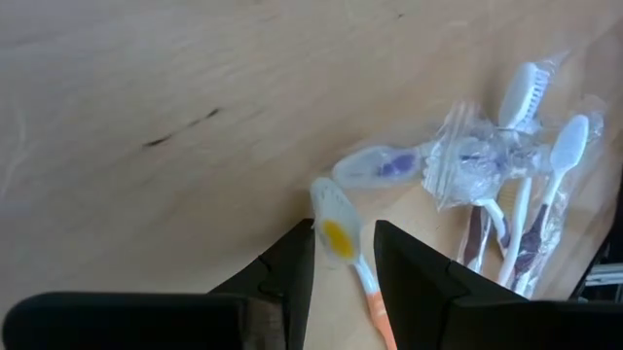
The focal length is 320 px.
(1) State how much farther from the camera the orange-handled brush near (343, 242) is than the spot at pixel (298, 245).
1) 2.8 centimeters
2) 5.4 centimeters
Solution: 1
